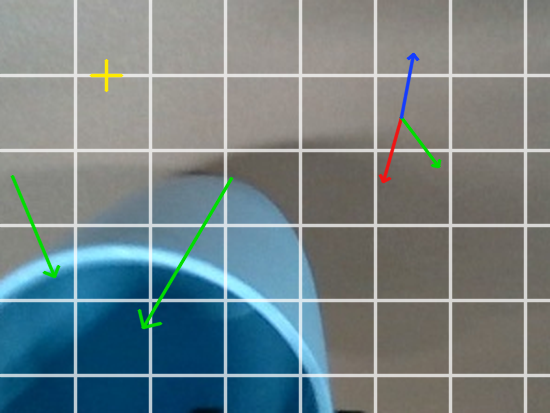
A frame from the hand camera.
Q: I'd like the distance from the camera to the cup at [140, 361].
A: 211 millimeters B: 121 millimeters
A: A
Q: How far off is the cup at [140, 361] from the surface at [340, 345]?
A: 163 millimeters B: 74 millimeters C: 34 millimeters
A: B
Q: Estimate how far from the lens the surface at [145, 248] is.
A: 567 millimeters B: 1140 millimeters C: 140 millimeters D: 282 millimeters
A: C
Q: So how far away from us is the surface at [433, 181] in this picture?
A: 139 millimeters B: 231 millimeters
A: B
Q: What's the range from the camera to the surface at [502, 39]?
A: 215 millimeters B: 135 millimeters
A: A
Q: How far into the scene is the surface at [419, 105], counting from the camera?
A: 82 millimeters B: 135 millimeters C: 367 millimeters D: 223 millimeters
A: D
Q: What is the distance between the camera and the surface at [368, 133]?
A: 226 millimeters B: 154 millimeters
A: A
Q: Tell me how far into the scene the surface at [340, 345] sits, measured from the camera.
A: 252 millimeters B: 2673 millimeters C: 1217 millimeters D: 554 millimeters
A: A
